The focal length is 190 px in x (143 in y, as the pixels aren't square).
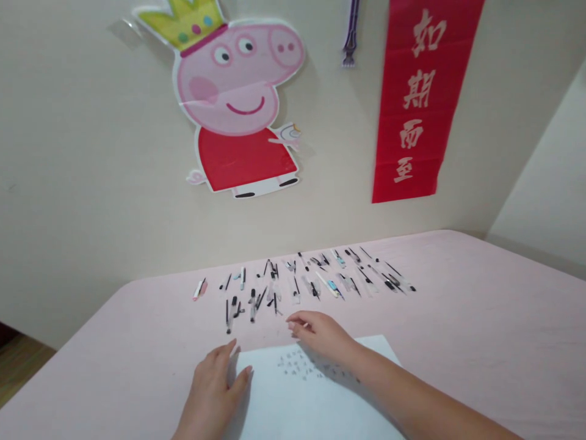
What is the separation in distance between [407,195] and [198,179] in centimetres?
63.3

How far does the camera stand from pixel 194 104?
1.311ft

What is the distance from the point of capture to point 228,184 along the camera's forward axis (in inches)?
20.11

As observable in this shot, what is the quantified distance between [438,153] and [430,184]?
119mm

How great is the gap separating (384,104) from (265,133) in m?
0.30

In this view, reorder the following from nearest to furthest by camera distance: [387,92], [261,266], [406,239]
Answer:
[387,92] → [261,266] → [406,239]

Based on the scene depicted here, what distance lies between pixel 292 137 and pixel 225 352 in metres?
0.61

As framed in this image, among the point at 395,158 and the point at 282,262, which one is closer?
the point at 395,158

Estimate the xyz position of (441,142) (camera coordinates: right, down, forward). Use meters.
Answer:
(0.412, -0.287, 0.558)

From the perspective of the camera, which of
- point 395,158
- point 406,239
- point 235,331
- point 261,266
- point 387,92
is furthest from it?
point 406,239

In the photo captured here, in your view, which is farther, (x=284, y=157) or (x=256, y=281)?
(x=256, y=281)

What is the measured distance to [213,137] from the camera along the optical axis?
1.437 feet

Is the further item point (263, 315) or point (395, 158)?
point (395, 158)

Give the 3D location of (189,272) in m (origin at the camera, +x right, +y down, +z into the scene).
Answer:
(-0.369, 0.246, 0.661)

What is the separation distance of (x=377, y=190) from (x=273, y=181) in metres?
0.32

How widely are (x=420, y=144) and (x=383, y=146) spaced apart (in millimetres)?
110

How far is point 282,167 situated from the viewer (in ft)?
1.68

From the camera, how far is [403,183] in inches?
23.95

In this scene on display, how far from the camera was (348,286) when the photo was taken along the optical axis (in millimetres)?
511

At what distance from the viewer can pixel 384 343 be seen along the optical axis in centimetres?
35.5

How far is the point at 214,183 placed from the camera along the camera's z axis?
0.50 metres

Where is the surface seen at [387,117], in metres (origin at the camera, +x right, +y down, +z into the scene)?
(0.235, -0.339, 0.496)

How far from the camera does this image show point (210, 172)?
486mm
